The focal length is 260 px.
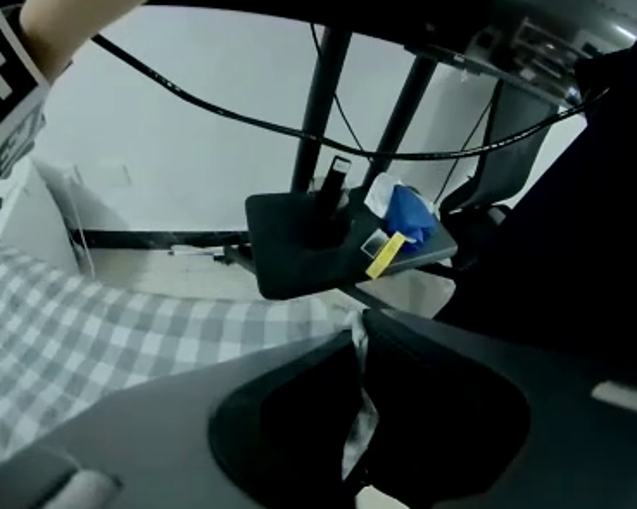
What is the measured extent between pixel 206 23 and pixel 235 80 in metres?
0.166

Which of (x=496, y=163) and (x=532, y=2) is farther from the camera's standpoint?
(x=496, y=163)

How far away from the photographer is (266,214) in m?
0.543

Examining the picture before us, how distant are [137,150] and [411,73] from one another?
82.2 cm

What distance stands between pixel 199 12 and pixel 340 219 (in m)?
0.587

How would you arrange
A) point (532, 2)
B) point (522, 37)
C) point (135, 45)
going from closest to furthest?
1. point (532, 2)
2. point (522, 37)
3. point (135, 45)

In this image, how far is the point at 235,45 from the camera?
1.658ft

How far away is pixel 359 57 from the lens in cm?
58.6

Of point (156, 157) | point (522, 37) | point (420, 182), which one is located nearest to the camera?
point (522, 37)

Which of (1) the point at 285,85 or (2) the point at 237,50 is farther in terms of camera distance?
(1) the point at 285,85

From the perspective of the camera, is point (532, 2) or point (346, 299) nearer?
point (532, 2)

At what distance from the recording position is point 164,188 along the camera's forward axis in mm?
854

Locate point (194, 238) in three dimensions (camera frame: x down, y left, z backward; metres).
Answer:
(-0.050, 0.527, -1.085)

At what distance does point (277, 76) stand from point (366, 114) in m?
0.321

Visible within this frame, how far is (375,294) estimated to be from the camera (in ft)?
3.975

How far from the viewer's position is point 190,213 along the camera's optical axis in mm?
975

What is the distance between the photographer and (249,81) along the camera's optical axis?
0.597 metres

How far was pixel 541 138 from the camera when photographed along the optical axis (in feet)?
2.651

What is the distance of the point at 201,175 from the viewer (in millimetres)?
838

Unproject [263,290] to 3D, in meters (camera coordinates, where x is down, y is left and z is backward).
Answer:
(0.062, 0.093, -0.451)

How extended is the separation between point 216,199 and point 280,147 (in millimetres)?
322

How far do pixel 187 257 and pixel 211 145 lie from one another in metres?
0.559

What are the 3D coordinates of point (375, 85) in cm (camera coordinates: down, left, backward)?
(-51.2, -16.6, -66.7)
